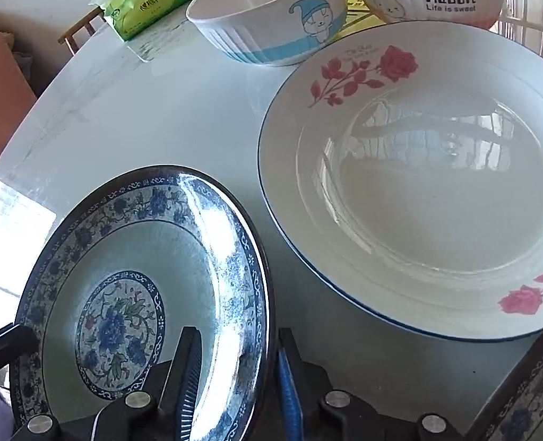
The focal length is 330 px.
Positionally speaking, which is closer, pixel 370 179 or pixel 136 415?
pixel 136 415

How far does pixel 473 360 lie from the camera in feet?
0.318

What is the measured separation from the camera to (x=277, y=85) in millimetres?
208

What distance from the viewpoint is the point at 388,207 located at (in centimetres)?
13.9

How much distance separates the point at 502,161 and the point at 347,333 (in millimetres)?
111

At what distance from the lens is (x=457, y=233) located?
12.2cm

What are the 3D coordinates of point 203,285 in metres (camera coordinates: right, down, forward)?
(-0.032, 0.031, 0.150)

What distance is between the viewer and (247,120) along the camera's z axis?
7.90 inches

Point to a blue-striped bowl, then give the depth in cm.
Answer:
[273,21], 16.2 cm

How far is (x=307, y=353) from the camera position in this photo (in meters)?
0.121

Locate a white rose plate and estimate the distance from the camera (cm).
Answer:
[437, 191], 13.4 cm

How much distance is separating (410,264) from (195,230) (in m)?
0.103

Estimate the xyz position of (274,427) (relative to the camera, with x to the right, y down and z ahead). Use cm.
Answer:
(0.3, 8.0, 10.9)

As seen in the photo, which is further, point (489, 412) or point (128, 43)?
point (128, 43)

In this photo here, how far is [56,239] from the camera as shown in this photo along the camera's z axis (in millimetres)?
189

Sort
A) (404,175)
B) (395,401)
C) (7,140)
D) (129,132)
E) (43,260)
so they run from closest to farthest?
(395,401) < (404,175) < (43,260) < (129,132) < (7,140)

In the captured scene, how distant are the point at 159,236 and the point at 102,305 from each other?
0.182ft

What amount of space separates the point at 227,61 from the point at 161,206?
148 millimetres

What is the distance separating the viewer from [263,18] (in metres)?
0.159
